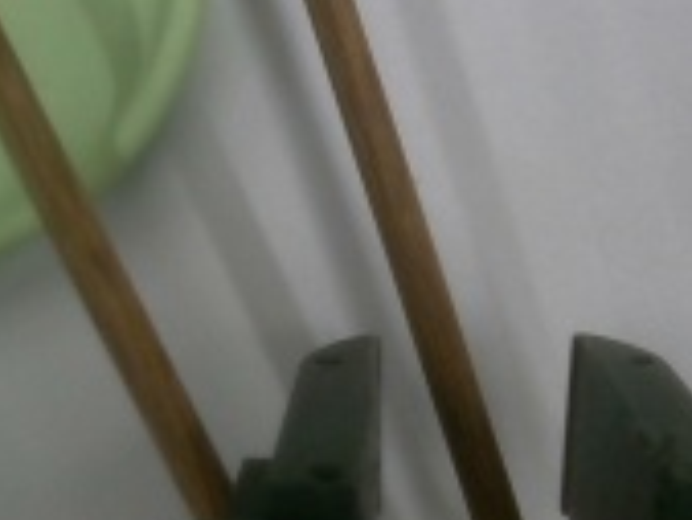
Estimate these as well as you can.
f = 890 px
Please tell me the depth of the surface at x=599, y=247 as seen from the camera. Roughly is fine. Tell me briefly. Around 119 millimetres.
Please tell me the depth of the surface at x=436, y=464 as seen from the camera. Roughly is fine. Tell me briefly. Around 121 millimetres.
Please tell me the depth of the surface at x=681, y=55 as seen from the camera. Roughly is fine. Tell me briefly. Around 117 millimetres.
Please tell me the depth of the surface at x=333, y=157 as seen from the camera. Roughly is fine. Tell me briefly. Around 116 millimetres.
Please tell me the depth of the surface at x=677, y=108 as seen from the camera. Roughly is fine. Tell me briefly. Around 118 millimetres.
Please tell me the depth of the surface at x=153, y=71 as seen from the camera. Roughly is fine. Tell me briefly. Around 106 millimetres.
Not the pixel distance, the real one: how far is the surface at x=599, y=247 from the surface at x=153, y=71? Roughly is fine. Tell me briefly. ~61 millimetres
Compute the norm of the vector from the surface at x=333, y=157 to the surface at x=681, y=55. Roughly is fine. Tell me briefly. The distance is about 47 millimetres.
